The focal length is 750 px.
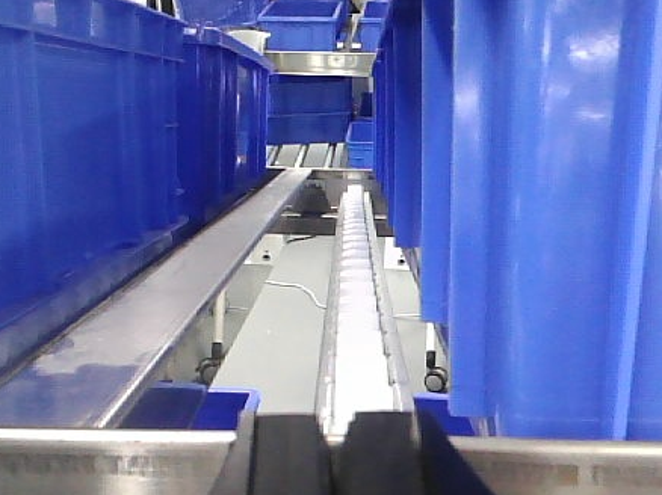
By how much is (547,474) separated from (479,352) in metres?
0.057

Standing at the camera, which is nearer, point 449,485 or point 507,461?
point 449,485

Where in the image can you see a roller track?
(354,299)

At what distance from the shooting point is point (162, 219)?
1.791 ft

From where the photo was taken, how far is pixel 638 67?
0.586 feet

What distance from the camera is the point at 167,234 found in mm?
551

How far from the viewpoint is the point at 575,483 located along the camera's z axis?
0.624 feet

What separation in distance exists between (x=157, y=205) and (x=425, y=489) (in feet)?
1.540

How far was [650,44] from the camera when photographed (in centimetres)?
17.4

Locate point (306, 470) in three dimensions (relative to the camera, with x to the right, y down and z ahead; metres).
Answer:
(-0.003, 0.029, 0.095)

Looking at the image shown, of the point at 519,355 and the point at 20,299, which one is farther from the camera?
the point at 20,299

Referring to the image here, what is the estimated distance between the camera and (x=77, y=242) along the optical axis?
41.1 centimetres

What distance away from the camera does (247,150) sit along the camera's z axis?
892mm

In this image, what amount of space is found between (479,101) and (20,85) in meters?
0.213

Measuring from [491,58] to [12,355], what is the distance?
0.767 feet

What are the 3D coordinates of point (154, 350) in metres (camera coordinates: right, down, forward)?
(-0.079, 0.046, 0.333)

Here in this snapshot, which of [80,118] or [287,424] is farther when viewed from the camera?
[80,118]

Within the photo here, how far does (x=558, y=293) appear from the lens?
0.200 m
